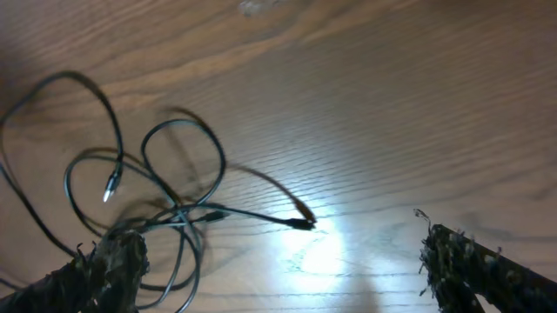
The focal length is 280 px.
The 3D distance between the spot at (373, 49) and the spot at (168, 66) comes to 7.5 in.
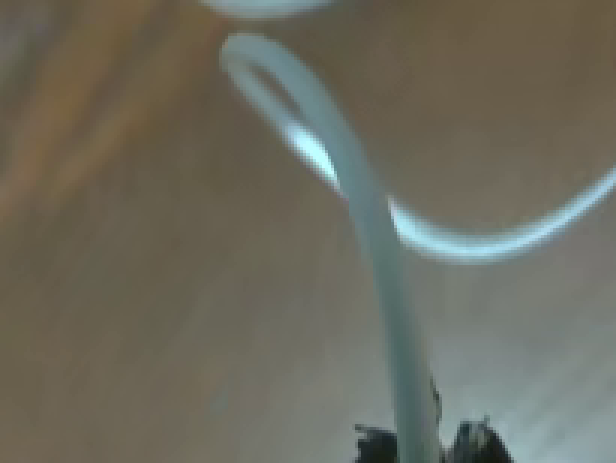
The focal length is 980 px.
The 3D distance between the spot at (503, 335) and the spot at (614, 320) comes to 1.3 in.
